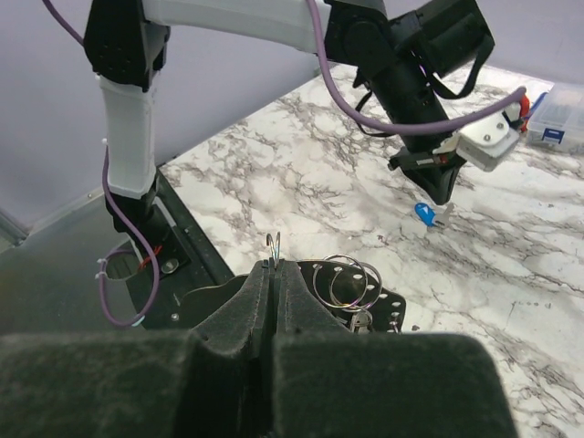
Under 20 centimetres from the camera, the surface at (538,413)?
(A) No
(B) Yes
A
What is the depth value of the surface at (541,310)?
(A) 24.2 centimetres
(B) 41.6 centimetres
B
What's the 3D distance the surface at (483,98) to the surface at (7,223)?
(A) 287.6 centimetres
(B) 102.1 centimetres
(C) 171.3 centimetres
B
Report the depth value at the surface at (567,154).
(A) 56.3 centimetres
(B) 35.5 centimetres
A
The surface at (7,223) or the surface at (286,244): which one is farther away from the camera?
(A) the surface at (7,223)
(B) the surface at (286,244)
A
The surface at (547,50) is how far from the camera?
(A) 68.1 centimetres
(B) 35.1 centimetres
A
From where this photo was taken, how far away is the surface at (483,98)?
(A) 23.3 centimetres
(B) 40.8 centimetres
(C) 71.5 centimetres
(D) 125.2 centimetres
C
